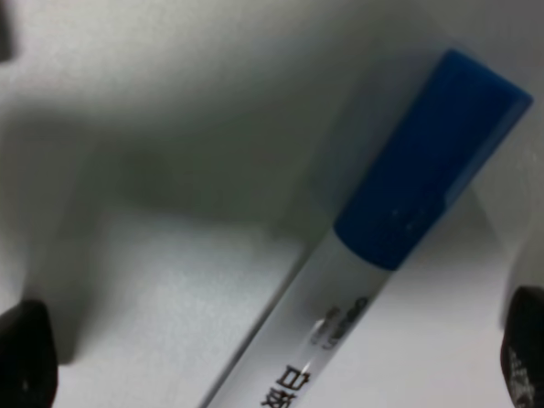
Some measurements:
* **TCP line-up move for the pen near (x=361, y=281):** 1.6 centimeters to the right, then 2.2 centimeters up
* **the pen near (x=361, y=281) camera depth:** 10.3 centimeters
